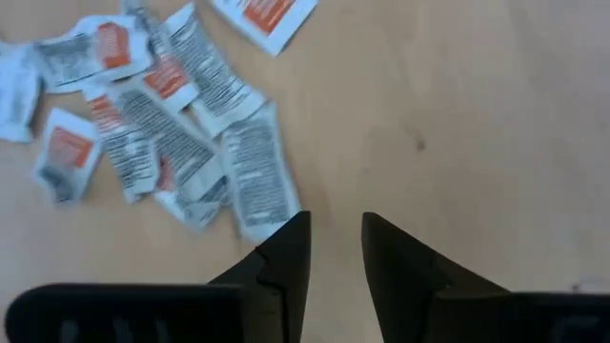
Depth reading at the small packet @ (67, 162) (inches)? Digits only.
6.0
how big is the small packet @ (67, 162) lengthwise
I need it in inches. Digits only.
1.7
